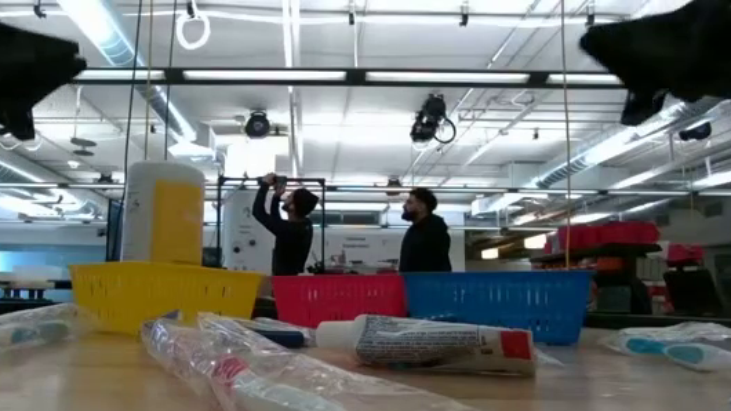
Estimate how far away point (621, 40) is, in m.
0.369
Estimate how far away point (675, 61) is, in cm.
34.6
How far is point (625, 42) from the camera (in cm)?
36.8
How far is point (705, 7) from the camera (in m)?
0.335
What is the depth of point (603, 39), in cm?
37.6
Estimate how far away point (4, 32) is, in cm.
37.3
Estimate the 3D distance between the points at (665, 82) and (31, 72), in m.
0.582
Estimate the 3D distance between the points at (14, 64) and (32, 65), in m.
0.014
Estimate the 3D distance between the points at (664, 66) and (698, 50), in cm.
2.3
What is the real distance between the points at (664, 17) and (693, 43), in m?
0.038
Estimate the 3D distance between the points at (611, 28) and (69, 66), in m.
0.475
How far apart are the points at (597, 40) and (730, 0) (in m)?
0.101
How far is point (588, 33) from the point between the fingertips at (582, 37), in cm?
1.1
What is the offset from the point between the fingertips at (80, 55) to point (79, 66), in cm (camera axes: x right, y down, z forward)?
-0.6, 0.6, 0.9
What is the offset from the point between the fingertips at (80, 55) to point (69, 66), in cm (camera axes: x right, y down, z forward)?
-1.4, 0.7, 0.8
